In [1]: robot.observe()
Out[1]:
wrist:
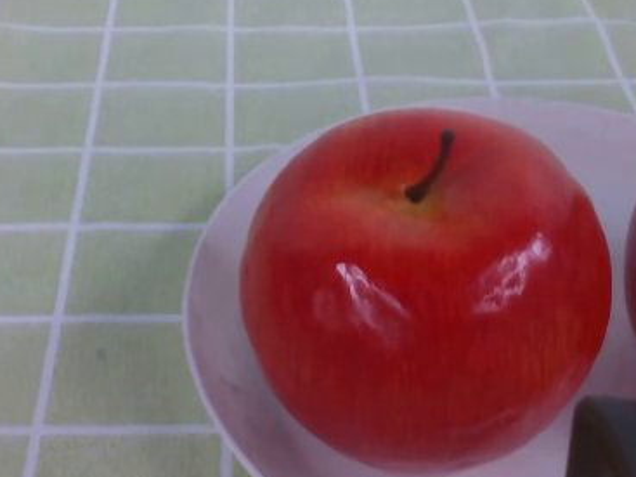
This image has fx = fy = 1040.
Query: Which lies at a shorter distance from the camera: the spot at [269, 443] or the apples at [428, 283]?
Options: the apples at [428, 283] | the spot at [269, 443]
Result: the apples at [428, 283]
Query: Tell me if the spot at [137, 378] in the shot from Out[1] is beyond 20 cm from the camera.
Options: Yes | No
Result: Yes
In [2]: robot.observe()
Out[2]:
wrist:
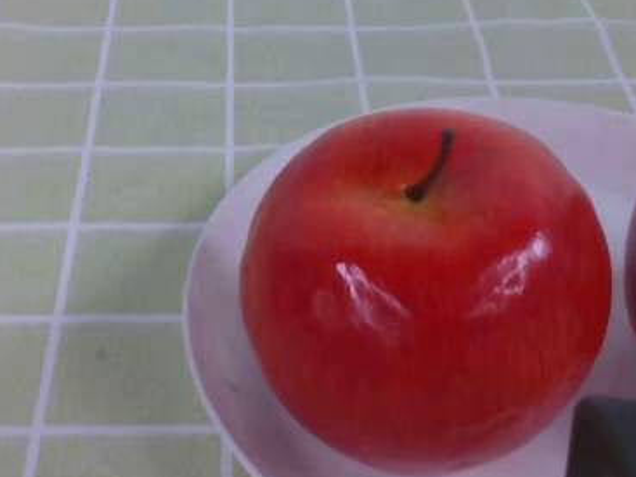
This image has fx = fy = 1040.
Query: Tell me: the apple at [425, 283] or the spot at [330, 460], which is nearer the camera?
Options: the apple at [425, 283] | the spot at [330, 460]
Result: the apple at [425, 283]
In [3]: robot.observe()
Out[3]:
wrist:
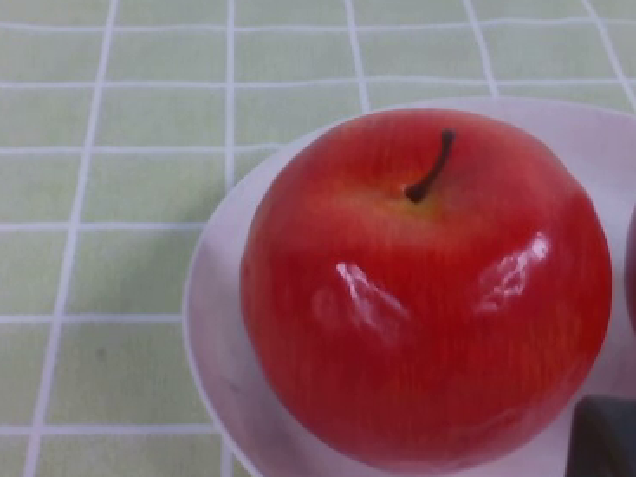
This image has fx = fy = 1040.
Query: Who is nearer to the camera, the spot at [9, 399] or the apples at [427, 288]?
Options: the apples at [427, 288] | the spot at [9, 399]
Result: the apples at [427, 288]
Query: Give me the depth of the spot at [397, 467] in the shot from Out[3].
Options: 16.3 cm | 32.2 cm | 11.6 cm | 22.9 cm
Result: 22.9 cm
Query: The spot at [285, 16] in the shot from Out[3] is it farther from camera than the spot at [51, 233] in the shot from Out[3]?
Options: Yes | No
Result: Yes
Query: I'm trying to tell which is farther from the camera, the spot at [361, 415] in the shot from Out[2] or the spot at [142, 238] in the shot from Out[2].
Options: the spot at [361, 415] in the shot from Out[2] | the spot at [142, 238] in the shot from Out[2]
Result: the spot at [142, 238] in the shot from Out[2]
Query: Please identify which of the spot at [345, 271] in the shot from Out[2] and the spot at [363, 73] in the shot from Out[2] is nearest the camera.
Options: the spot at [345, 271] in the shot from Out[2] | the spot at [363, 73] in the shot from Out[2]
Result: the spot at [345, 271] in the shot from Out[2]
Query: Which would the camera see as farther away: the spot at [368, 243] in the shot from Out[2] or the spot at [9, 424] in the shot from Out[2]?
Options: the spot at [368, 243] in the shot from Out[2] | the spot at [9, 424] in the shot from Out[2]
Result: the spot at [9, 424] in the shot from Out[2]
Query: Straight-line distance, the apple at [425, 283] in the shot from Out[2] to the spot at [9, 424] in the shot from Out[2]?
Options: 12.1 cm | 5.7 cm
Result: 12.1 cm
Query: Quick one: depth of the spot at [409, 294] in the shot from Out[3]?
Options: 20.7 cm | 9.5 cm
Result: 20.7 cm
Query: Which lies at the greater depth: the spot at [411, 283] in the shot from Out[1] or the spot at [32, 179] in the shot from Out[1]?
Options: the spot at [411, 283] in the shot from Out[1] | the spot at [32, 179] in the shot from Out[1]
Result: the spot at [32, 179] in the shot from Out[1]
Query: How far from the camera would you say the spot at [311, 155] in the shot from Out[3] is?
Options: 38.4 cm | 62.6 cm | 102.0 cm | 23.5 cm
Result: 23.5 cm
